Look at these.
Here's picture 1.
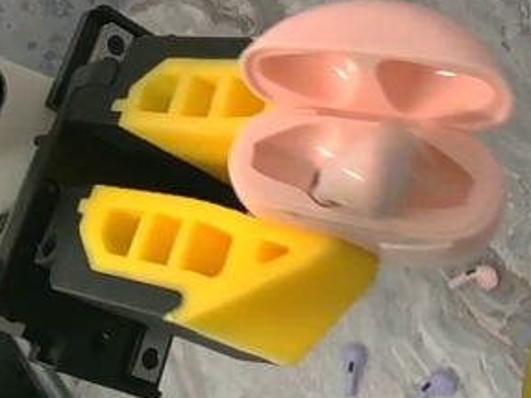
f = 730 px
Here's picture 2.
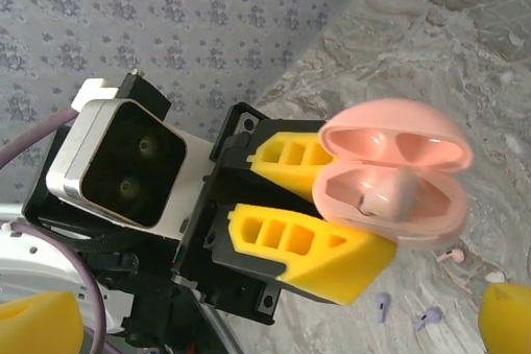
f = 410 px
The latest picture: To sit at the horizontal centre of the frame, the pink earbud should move left.
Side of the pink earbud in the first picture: right.
